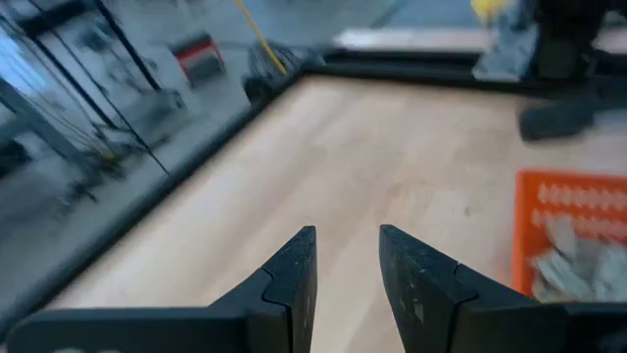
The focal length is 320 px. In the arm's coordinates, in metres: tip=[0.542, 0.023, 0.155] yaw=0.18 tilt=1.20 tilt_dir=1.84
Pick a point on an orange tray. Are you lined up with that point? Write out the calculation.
Orange tray: at (586, 196)
Going straight down, the gripper lands: below the picture
Error right in the picture: about 0.158 m
Error up in the picture: about 0.087 m
Picture right, in the arm's axes = (cos(yaw), sin(yaw)) = (cos(0.18), sin(0.18)) = (0.984, 0.179)
Picture up, in the arm's axes = (-sin(yaw), cos(yaw)) = (-0.179, 0.984)
Move = error right * picture right + error up * picture up = 0.158 * (0.984, 0.179) + 0.087 * (-0.179, 0.984) = (0.140, 0.114) m
New position = tip + move = (0.542, 0.023) + (0.140, 0.114) = (0.682, 0.137) m
Distance to move = sqrt(0.140^2 + 0.114^2) = 0.181 m
Lined up (within 0.02 m)? 0.181 >= 0.02, so no
